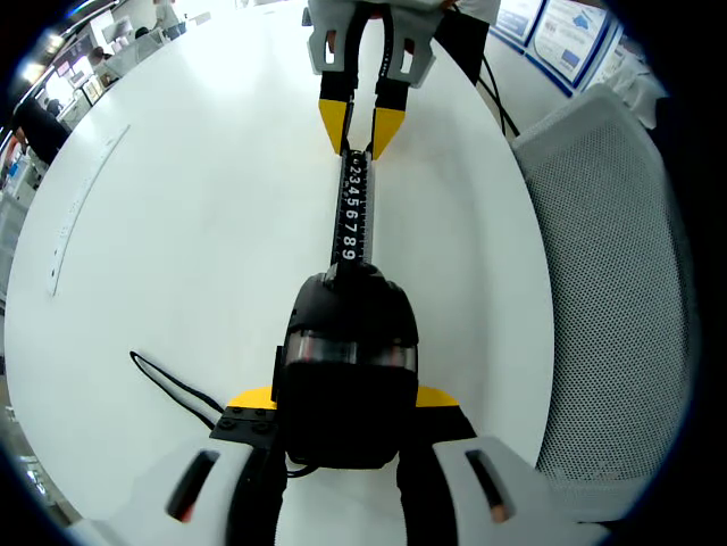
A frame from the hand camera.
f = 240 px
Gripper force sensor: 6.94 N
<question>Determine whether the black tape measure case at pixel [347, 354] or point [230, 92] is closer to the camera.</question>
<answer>the black tape measure case at pixel [347, 354]</answer>
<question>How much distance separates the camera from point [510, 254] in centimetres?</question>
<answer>approximately 17.2 cm</answer>
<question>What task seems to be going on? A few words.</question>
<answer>Pulling out a measuring tape</answer>
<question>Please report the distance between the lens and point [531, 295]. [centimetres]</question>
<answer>approximately 16.3 cm</answer>
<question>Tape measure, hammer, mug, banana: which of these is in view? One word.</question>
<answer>Tape</answer>
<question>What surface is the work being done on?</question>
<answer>The work is being done on a smooth white tabletop.</answer>
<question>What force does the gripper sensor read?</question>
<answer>The gripper force sensor reads 6.94 N.</answer>
